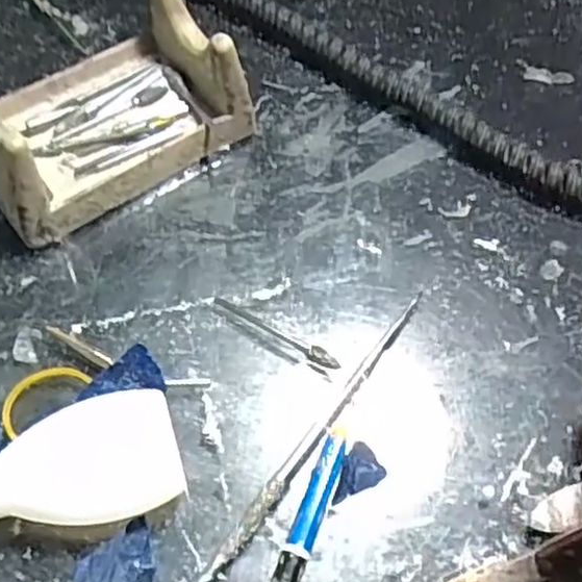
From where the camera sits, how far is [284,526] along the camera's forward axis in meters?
0.224

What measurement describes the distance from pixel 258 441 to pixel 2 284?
0.106 m

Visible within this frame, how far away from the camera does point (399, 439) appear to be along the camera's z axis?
238mm

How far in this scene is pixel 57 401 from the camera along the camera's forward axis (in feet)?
0.794

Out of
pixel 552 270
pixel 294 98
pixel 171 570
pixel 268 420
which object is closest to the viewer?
pixel 171 570

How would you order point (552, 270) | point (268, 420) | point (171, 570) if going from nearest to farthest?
point (171, 570)
point (268, 420)
point (552, 270)

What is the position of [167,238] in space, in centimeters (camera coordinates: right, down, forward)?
(-4.5, -1.9, 27.4)

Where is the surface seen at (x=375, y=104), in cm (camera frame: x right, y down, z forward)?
(3.5, -7.6, 30.9)

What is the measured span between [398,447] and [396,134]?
131 mm

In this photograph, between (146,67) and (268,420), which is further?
(146,67)

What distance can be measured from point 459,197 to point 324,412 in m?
0.105

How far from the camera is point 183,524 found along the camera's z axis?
22.3 cm

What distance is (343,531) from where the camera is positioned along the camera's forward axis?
0.227m

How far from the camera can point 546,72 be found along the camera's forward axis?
0.322 m

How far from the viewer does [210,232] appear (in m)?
0.277

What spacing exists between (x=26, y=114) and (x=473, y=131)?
0.173 metres

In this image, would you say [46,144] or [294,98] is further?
[294,98]

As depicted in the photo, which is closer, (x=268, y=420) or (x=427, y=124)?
(x=268, y=420)

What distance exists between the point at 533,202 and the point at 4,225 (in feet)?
0.646

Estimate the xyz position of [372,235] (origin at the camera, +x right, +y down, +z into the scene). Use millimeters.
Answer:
(30, -21, 281)

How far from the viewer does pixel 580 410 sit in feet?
0.815

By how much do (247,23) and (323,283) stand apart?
0.435 feet

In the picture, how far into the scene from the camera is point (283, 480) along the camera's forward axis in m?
0.227
